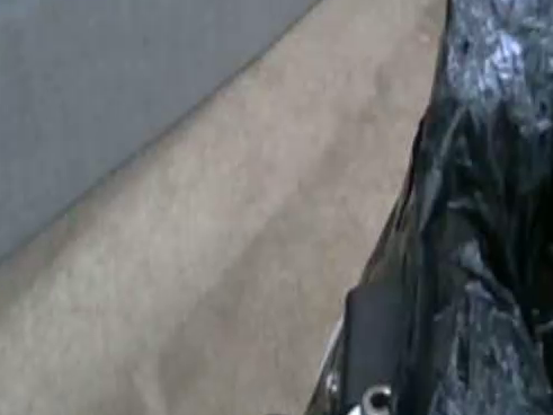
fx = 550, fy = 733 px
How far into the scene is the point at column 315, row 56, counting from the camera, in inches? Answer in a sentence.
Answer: The distance between the lens and the point at column 315, row 56 is 29.8 inches.
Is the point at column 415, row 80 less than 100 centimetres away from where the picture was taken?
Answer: yes
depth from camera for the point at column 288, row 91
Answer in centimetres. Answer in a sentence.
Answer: The point at column 288, row 91 appears at a camera distance of 70.9 centimetres.
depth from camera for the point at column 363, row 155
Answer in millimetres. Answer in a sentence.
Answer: From the lens, the point at column 363, row 155 is about 660 millimetres away.
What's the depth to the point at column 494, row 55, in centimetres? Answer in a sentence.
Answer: The estimated depth of the point at column 494, row 55 from the camera is 12.6 centimetres.
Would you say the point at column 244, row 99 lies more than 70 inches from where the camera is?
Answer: no
